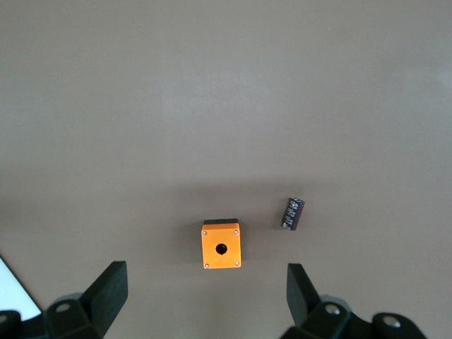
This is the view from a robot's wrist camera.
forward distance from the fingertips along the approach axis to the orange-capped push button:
33.7 centimeters
